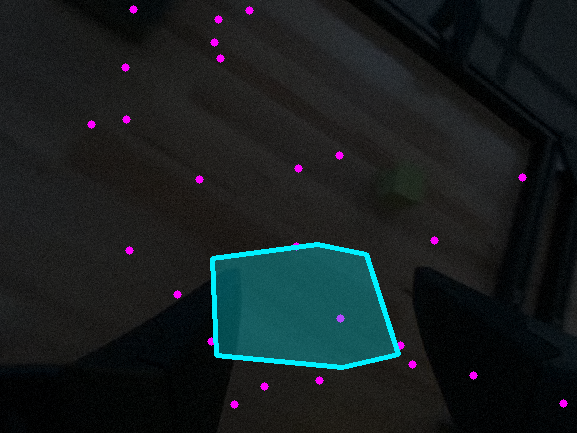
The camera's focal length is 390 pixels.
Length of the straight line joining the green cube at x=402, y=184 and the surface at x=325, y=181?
6.5 cm
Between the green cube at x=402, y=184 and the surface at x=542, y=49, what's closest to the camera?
the green cube at x=402, y=184
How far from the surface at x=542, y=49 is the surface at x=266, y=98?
196.6 cm
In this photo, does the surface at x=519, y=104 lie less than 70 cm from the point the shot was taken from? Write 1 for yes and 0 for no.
1
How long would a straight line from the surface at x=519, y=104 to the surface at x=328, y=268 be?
30.0 cm
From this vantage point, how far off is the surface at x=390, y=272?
34.4 cm
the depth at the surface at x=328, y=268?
32.5 cm
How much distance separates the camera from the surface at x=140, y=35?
30.4 cm
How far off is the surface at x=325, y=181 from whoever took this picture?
34.0 cm
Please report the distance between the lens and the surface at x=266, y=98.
33.6 cm
